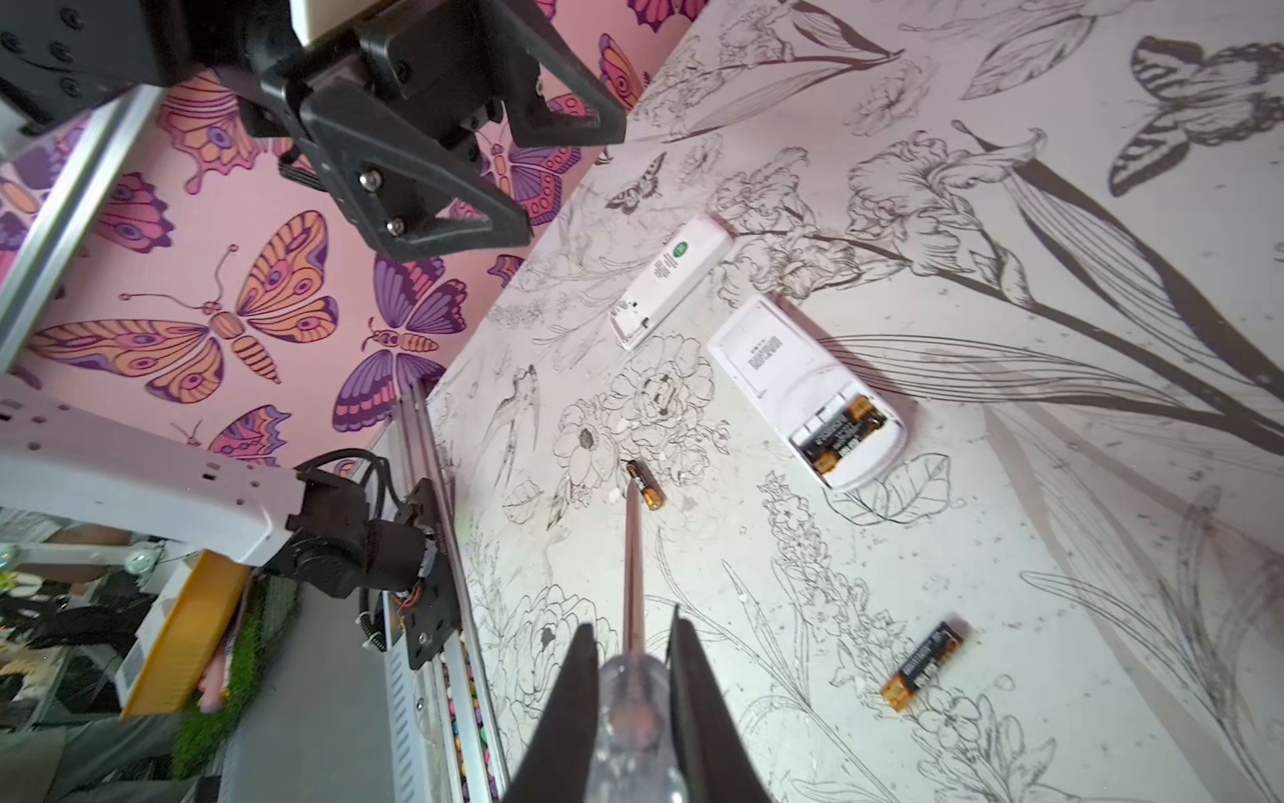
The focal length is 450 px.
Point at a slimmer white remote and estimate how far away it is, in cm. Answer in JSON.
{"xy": [670, 278], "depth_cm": 39.9}
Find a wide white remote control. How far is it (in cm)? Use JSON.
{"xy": [772, 361], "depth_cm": 30.3}
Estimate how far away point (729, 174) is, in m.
0.430
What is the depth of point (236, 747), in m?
0.619
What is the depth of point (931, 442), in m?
0.240
